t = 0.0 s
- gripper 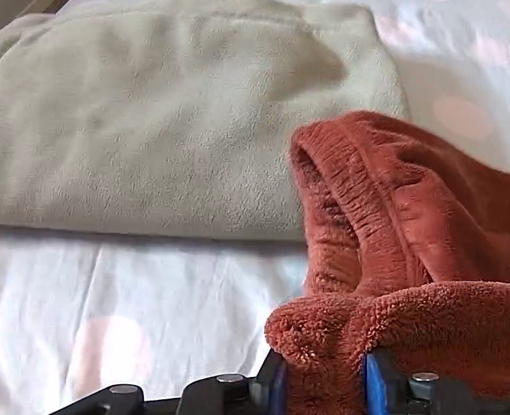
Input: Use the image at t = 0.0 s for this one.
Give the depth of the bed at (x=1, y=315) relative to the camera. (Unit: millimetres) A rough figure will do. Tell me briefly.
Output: Estimated at 359 mm.
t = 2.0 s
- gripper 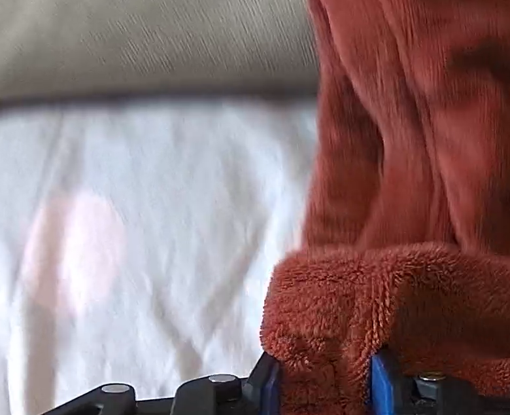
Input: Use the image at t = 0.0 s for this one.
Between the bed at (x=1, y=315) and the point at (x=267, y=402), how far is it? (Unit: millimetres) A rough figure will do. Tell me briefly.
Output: 337 mm or so.
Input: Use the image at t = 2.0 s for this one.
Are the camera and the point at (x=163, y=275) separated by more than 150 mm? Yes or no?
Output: yes
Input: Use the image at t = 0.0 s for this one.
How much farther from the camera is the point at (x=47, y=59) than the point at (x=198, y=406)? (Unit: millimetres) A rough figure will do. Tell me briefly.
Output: The point at (x=47, y=59) sits 371 mm further back.
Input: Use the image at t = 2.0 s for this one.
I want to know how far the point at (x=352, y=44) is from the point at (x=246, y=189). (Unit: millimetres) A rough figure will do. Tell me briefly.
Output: I'd say 101 mm.
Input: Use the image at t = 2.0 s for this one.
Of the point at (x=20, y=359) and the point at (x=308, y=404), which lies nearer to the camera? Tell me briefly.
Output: The point at (x=308, y=404) is in front.
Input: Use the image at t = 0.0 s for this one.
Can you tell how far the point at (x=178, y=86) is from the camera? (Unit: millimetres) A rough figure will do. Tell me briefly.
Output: It's 435 mm away.
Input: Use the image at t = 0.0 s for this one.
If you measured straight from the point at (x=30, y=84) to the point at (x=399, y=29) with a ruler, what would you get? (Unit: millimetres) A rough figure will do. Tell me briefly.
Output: Close to 469 mm.
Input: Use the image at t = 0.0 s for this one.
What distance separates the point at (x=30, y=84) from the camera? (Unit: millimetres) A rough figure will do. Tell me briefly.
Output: Looks like 443 mm.
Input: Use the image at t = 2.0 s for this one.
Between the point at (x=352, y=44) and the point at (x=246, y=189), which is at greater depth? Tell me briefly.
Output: The point at (x=246, y=189) is more distant.
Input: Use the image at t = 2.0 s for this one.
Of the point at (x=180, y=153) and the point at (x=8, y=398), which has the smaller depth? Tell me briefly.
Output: That's the point at (x=8, y=398).
